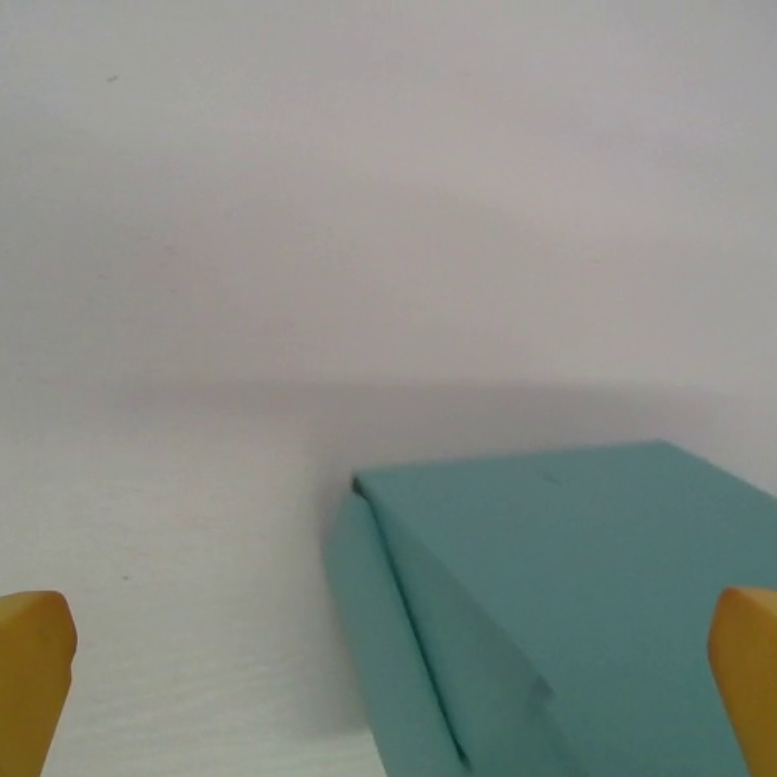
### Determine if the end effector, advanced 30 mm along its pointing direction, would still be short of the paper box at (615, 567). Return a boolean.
True

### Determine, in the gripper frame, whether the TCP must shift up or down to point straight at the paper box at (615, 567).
Down

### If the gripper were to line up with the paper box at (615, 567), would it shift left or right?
right

